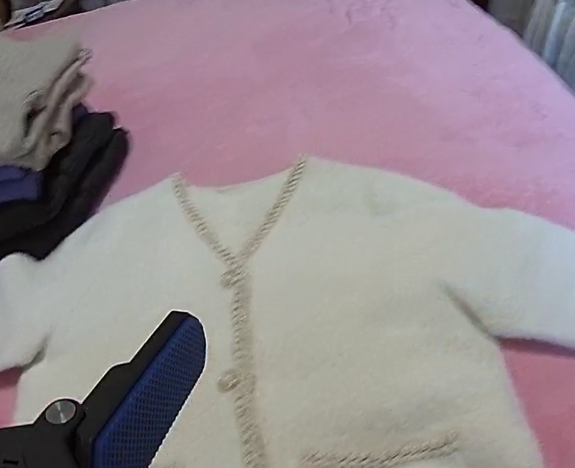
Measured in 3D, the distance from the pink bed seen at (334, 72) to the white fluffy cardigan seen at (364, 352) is 60.3 centimetres.
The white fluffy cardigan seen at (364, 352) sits 44.7 centimetres from the camera.
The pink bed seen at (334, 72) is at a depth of 85.9 centimetres.
